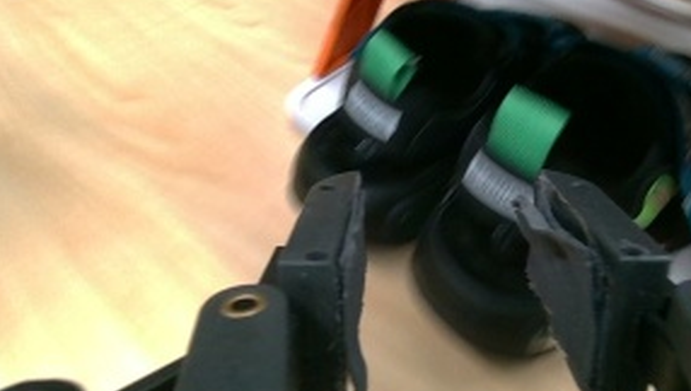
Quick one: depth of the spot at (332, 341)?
The spot at (332, 341) sits about 7.5cm away.

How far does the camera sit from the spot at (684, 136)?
Its depth is about 17.7cm.

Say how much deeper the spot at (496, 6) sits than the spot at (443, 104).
Around 14.0cm deeper.

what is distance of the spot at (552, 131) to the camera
Looks like 17.4cm.

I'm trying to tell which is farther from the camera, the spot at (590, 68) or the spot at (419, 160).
That would be the spot at (419, 160).

